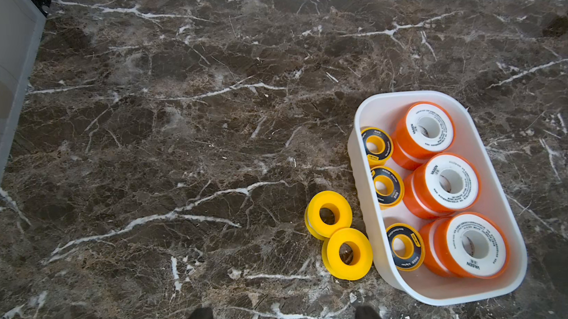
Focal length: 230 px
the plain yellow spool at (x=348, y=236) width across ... 5.8 cm.
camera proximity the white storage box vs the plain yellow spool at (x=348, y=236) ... The plain yellow spool.
